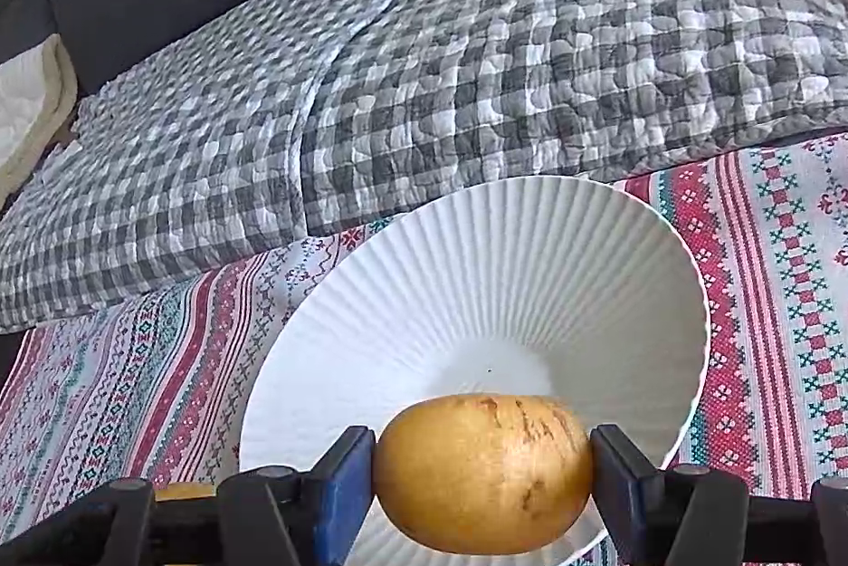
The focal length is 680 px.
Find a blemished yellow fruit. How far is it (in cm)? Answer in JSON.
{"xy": [469, 473], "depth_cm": 12.1}
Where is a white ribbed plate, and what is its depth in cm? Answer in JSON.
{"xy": [519, 285], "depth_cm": 31.2}
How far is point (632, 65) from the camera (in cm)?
34.1
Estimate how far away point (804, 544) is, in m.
0.085
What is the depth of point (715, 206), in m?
0.291
